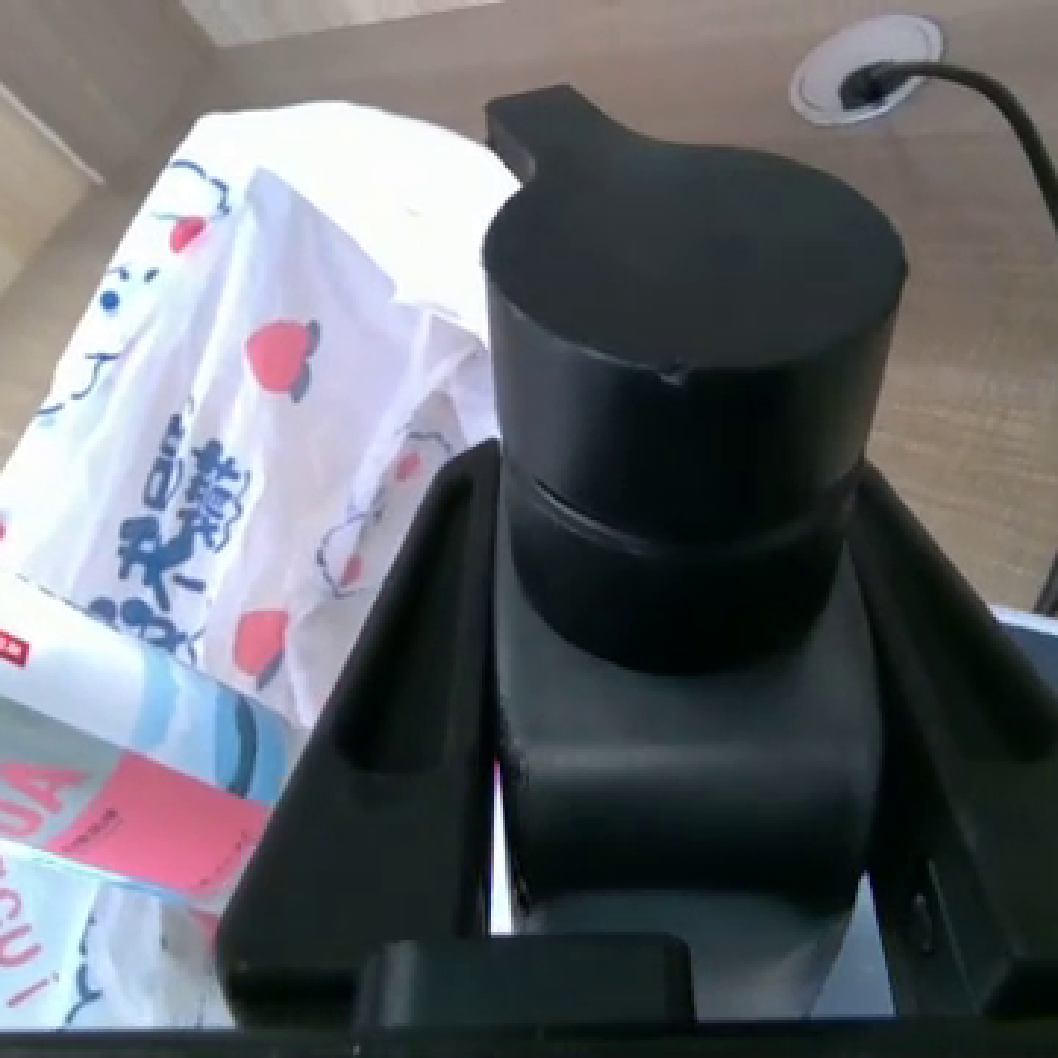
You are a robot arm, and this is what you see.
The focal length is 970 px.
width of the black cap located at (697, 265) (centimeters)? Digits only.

2.9

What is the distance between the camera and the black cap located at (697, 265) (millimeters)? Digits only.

71

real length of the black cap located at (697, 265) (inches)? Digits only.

1.8

